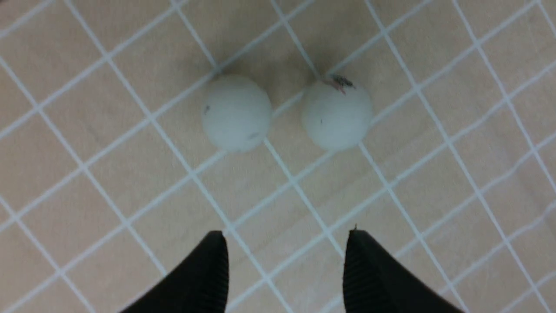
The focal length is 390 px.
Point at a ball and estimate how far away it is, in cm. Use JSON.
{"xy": [238, 107], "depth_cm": 19.7}
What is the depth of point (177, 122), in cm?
23.2
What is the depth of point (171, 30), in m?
0.23
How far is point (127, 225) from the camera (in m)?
0.23
